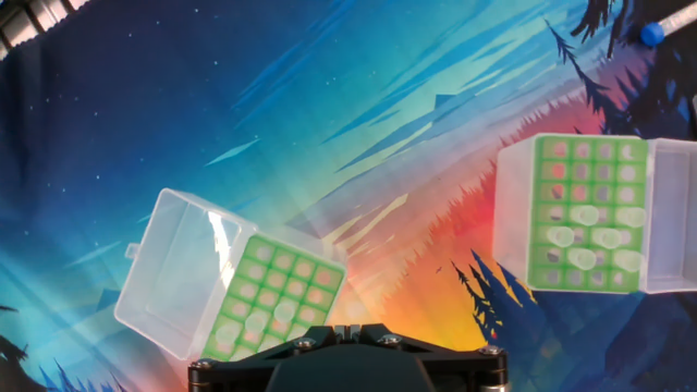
Measured in 3D, the distance from the point at (540, 99) to the point at (610, 374) is 12 inches.
Measured in 3D, the distance from the point at (403, 331) to the point at (619, 250) is 9 inches.
Measured in 3D, the distance from the point at (432, 92) to the point at (249, 232) is 10 inches.
Seen from the camera, the point at (610, 374) lies at a depth of 21 inches.
The photo places the point at (249, 232) at a depth of 16 inches.
